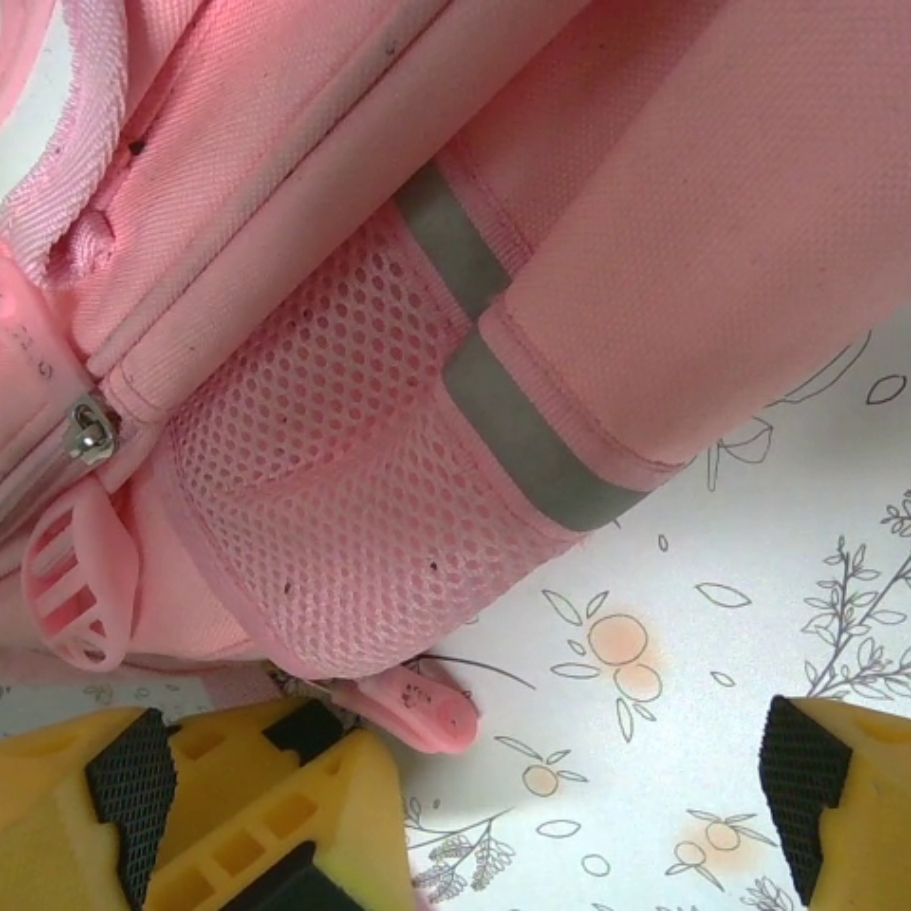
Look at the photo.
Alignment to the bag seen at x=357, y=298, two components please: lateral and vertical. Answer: 17 mm to the left / 43 mm up.
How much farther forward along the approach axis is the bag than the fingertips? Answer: 53 mm.
